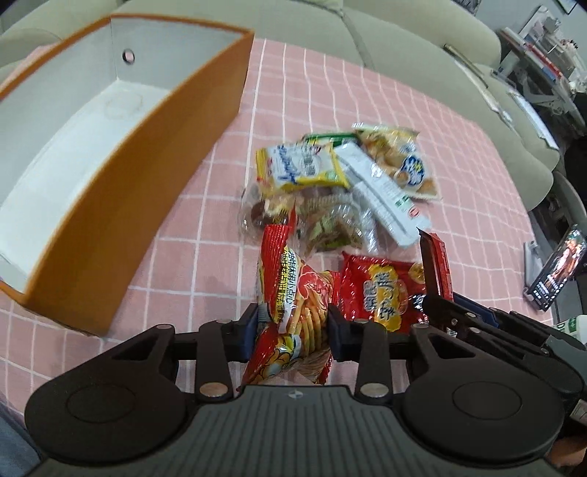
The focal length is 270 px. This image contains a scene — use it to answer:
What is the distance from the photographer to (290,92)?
1.173 ft

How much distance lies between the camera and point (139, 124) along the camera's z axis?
0.128 meters

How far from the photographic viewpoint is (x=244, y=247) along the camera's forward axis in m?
0.242

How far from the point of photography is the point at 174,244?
0.225 metres

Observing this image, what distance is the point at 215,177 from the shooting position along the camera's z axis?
26.4 centimetres

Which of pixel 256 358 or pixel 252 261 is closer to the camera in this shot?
pixel 256 358

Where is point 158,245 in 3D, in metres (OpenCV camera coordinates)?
(-0.119, 0.000, 0.220)

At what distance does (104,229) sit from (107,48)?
30.2 cm

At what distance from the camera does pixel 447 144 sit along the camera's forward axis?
43.2 centimetres

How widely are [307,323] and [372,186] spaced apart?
0.203m

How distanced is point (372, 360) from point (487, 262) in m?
0.369

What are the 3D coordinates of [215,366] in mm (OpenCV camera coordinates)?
(-23, 35, 71)

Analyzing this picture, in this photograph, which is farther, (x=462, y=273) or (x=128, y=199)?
(x=462, y=273)

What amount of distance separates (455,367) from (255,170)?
0.261 m

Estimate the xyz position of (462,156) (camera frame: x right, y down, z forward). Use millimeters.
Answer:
(322, -171, 432)

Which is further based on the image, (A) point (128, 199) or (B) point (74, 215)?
(A) point (128, 199)

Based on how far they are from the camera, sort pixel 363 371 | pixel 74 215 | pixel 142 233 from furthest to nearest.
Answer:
1. pixel 142 233
2. pixel 74 215
3. pixel 363 371

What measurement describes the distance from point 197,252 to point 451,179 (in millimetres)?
387

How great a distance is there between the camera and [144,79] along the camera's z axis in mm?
286

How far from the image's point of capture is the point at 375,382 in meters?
0.063

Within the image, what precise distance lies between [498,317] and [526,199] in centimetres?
112.1

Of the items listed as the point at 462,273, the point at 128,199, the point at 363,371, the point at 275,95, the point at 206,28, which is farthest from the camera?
the point at 275,95

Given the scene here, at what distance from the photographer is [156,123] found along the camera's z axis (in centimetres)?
14.4
